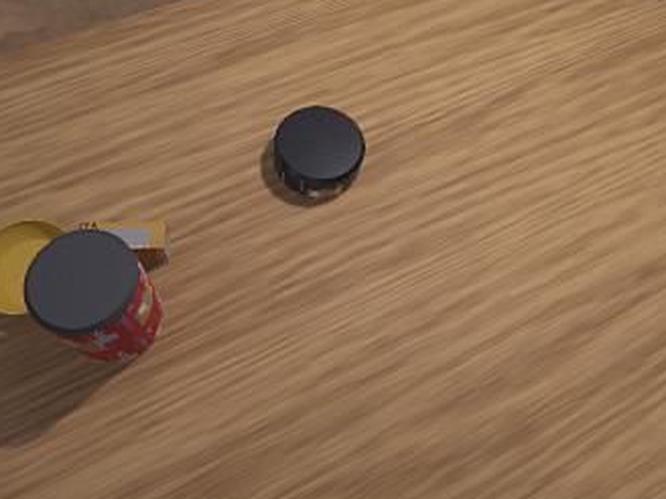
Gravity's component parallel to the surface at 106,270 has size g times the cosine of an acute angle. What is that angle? 90 deg.
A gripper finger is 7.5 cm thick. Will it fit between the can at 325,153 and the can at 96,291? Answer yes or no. Yes.
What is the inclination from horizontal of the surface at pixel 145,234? 1 deg.
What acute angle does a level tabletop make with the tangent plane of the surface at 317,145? 0 deg.
